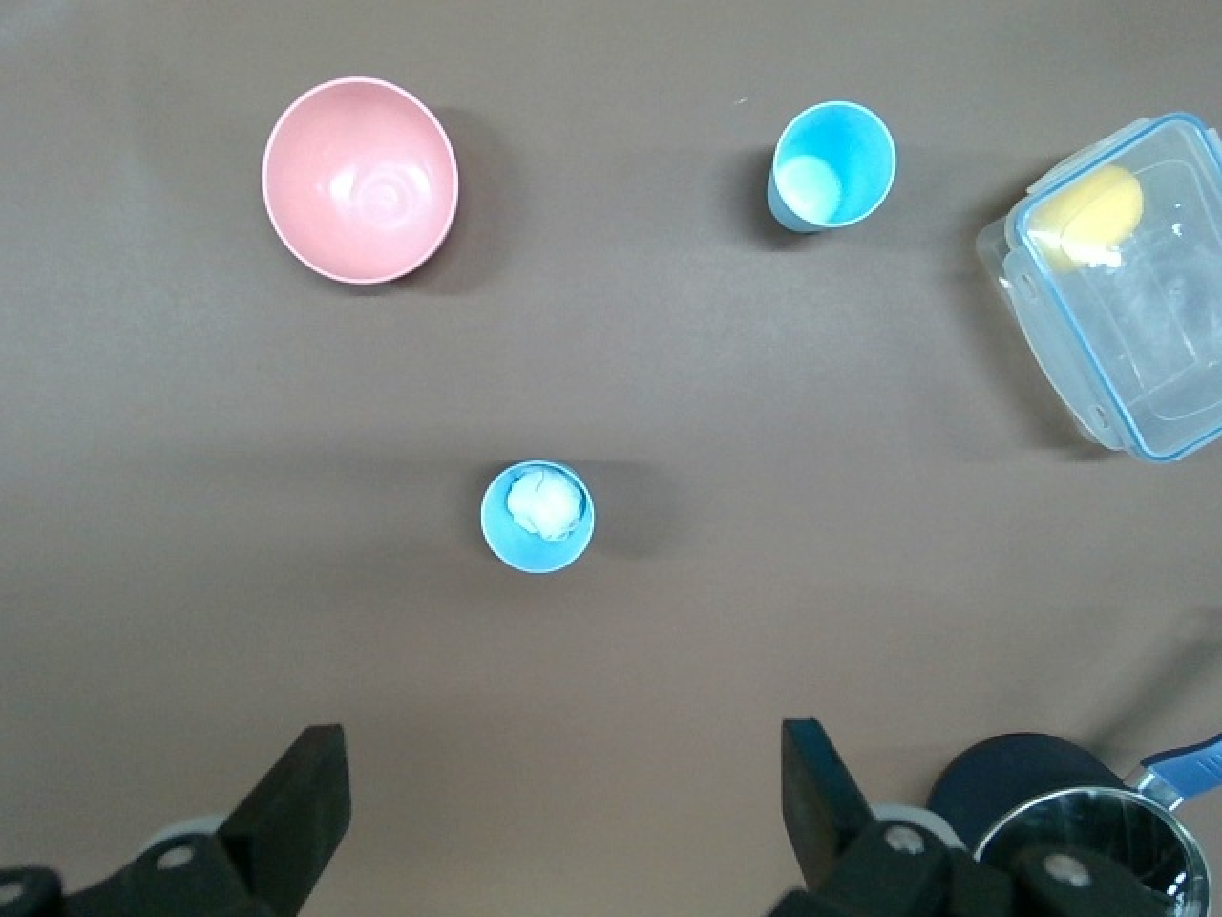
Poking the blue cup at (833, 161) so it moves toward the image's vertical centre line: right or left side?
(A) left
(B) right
B

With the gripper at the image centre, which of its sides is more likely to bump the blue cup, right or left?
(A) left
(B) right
B

